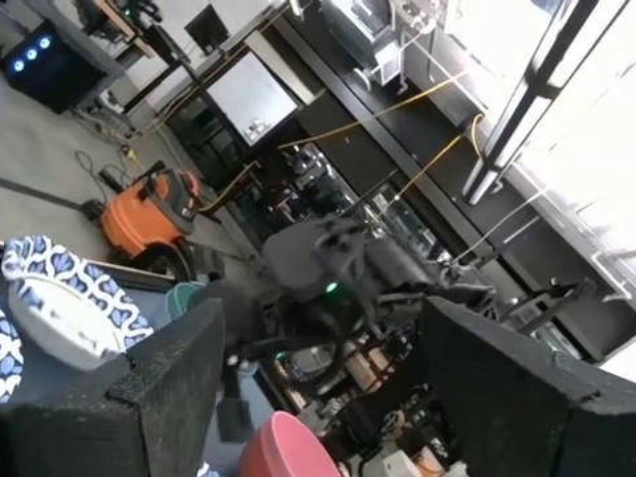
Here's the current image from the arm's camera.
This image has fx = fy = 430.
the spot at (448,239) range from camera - 475.9 centimeters
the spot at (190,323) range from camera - 8.6 centimeters
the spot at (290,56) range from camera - 522.4 centimeters
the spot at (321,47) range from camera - 520.8 centimeters
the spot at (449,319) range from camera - 9.1 centimeters
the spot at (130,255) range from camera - 269.8 centimeters
